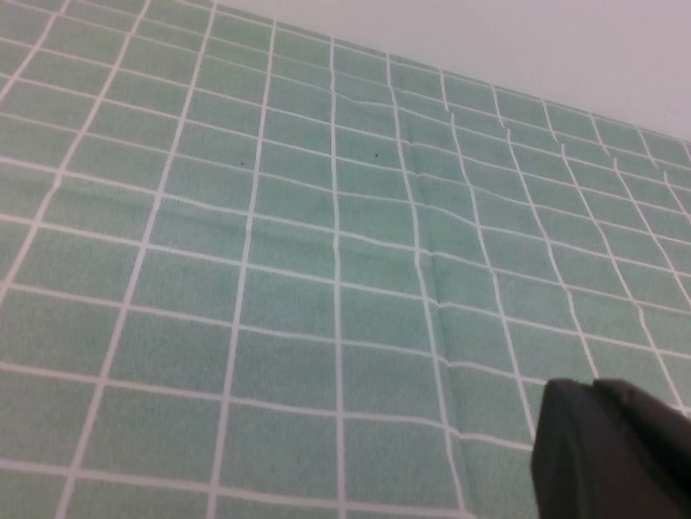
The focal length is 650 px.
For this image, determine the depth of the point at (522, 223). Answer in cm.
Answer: 48.2 cm.
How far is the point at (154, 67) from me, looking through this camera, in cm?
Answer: 49.0 cm.
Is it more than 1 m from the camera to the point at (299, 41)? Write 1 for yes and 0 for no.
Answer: 0
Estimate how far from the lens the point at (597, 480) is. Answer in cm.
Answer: 7.9 cm.
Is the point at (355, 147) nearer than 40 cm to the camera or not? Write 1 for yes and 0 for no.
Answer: 0
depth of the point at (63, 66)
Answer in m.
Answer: 0.456 m.
